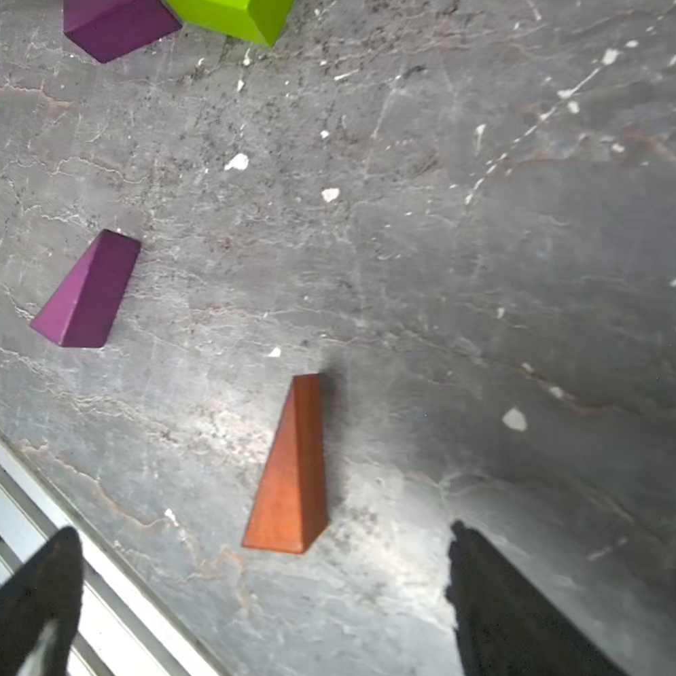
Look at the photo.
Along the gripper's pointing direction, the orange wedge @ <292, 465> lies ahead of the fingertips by 6.1 cm.
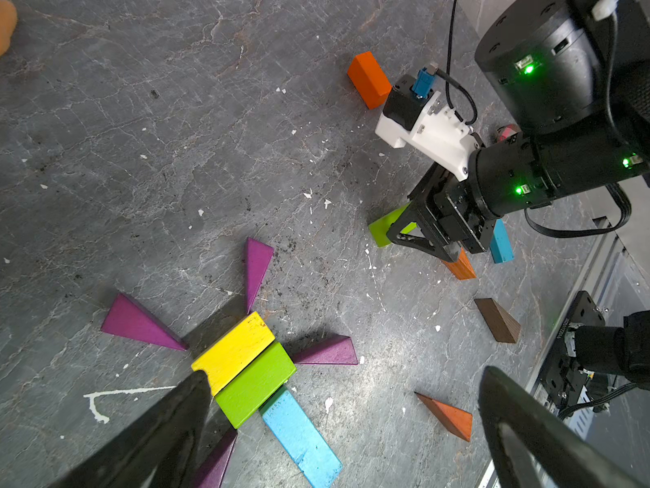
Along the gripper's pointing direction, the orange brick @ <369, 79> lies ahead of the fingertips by 34.1 cm.
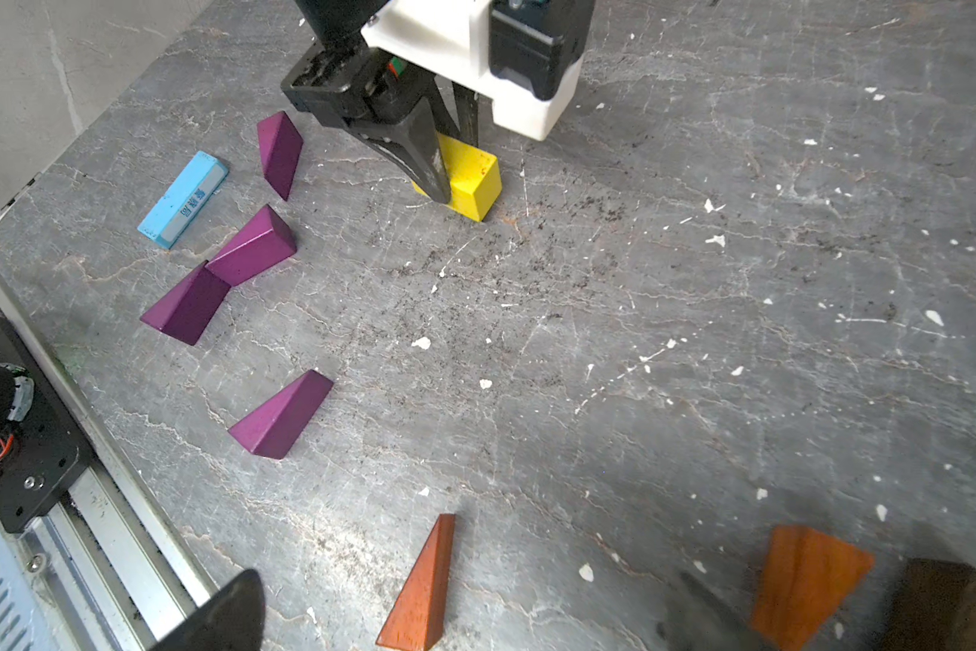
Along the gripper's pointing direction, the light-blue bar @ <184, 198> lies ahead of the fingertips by 30.2 cm.
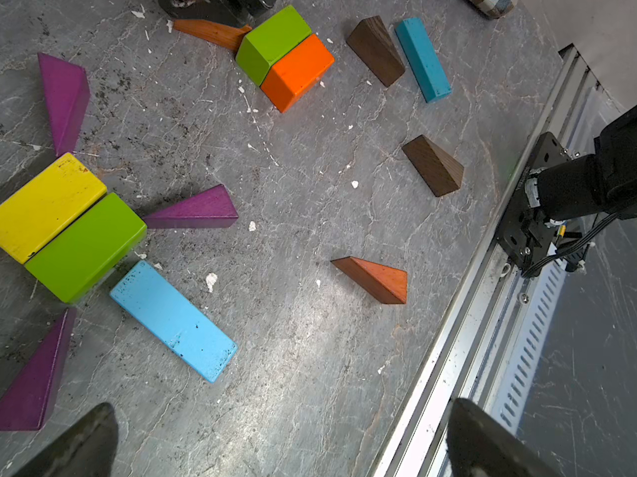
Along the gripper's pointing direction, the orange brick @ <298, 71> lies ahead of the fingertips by 24.3 cm.
